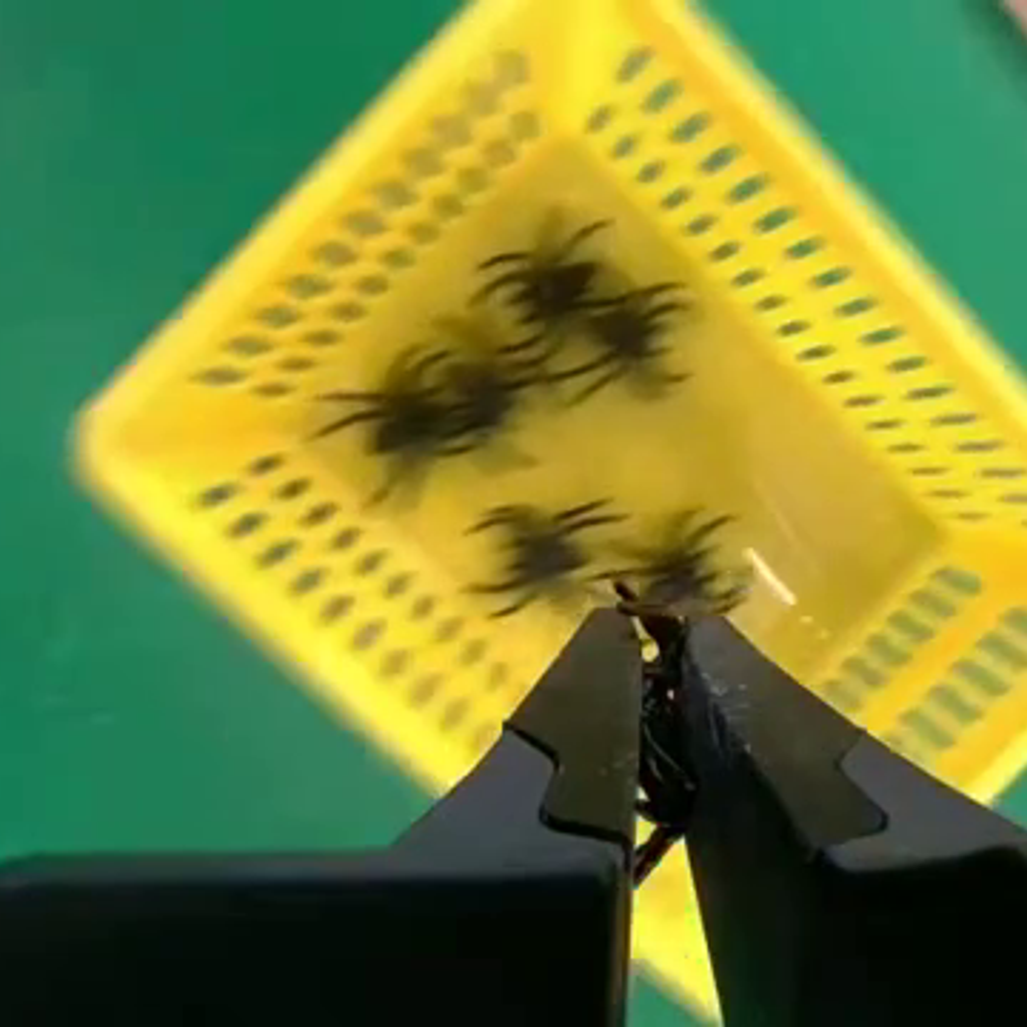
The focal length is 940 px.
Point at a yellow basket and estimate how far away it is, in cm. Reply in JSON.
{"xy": [252, 372], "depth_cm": 16.4}
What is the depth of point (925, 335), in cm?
15.7
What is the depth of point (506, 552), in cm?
20.1
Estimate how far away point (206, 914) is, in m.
0.03
